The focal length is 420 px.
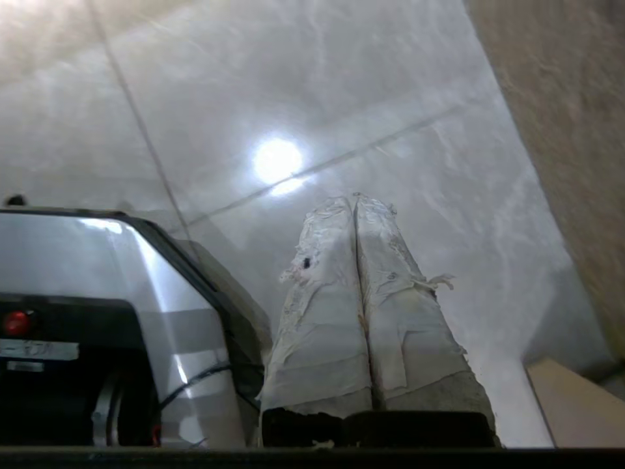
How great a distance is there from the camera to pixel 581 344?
2.336 ft

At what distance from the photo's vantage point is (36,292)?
0.458 m

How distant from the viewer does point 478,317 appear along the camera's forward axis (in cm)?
70.6

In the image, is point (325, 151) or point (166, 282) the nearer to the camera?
point (166, 282)

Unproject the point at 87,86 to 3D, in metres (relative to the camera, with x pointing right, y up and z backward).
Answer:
(-0.374, 0.245, -0.700)

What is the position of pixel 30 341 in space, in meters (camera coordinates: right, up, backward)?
(-0.313, -0.119, -0.466)

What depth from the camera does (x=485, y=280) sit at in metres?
0.706

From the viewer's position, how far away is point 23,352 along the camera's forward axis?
18.37 inches

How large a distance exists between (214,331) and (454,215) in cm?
43.9

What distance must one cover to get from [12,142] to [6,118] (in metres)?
0.042

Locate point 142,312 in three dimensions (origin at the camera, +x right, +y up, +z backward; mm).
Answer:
(-188, -87, -465)

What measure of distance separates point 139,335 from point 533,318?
0.619 meters

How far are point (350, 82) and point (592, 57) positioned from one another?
0.342 meters

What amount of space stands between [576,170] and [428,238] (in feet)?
0.773

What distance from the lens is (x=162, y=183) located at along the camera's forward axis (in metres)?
0.704

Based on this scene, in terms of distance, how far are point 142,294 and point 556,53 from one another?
585mm

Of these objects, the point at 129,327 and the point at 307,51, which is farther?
the point at 307,51

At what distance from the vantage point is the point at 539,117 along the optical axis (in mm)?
624

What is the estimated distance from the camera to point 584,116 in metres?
0.533

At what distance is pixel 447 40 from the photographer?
2.288 ft

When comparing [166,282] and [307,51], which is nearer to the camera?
[166,282]
